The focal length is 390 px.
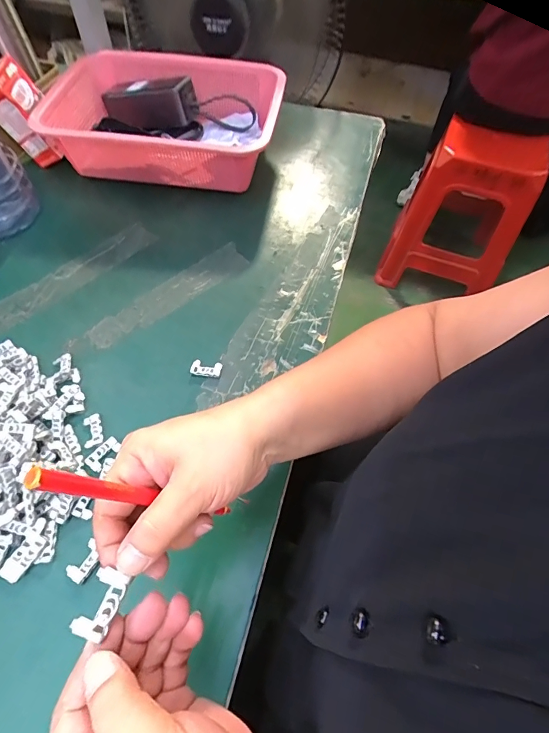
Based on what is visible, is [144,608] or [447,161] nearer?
[144,608]

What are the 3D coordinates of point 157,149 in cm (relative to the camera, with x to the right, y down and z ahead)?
(-14.1, -26.2, 47.5)

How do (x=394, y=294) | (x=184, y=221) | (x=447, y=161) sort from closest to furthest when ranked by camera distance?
1. (x=184, y=221)
2. (x=447, y=161)
3. (x=394, y=294)

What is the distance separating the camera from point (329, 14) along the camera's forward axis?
594 millimetres

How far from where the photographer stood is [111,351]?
404 mm

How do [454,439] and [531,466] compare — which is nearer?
[531,466]

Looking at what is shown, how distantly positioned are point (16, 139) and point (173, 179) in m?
0.22

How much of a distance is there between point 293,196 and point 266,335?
0.23 metres

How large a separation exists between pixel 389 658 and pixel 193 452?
13.1cm

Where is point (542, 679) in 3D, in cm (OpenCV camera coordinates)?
(9.2, 10.7, 13.4)

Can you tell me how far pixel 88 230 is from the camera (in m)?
0.50

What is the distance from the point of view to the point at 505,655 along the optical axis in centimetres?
14.2

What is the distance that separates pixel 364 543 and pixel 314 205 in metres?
0.44

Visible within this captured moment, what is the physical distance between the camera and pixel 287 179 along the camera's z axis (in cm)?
55.3

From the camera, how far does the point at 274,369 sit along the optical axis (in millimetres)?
399

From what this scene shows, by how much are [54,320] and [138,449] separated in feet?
0.94

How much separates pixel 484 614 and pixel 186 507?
13.8 centimetres

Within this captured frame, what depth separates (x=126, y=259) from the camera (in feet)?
1.51

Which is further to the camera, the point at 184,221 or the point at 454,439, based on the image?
the point at 184,221

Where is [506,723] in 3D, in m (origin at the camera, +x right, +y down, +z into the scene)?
(0.078, 0.119, 0.132)

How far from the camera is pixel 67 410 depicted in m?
0.36

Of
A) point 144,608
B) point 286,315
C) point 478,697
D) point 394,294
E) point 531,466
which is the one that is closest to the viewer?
point 478,697

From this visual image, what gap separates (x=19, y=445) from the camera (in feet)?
1.05
